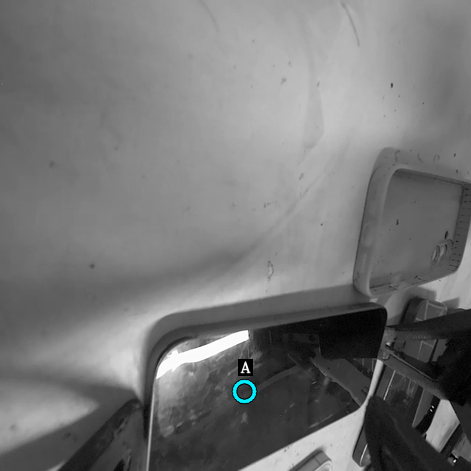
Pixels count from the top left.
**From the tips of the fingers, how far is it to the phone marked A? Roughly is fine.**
1 in

